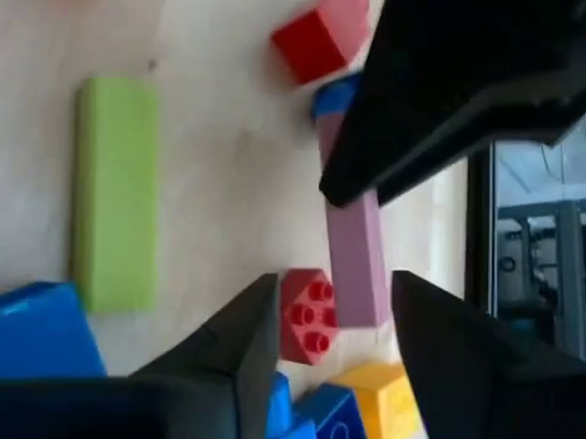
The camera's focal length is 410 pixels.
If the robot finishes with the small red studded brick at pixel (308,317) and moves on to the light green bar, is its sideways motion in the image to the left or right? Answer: left
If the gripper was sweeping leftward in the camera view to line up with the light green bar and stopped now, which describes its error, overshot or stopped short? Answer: stopped short
